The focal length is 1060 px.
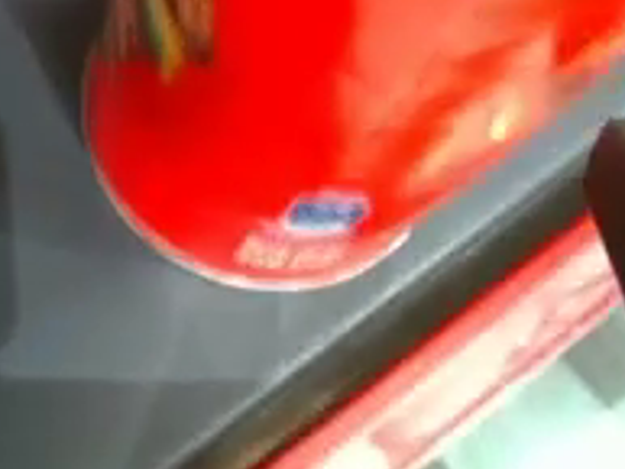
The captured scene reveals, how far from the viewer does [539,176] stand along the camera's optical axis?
0.710 ft

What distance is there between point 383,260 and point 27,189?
6.7cm

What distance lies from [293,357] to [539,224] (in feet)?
0.187

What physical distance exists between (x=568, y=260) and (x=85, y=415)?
97 mm

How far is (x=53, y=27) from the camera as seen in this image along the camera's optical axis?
0.196m

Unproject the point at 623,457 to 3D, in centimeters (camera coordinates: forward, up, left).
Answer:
(131.8, -25.6, -34.7)

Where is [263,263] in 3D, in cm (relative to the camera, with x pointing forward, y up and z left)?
(18.1, -0.5, 0.9)

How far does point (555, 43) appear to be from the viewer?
114 mm

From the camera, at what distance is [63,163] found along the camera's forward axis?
0.620ft

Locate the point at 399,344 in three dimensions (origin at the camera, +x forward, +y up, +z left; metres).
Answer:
(0.202, -0.020, -0.015)

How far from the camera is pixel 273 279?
7.37 inches

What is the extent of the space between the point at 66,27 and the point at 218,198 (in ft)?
0.189

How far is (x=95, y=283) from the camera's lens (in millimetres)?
184

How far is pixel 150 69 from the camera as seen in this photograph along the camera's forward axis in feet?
0.492

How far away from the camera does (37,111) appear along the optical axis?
0.624ft

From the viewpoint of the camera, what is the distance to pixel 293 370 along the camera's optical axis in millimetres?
191
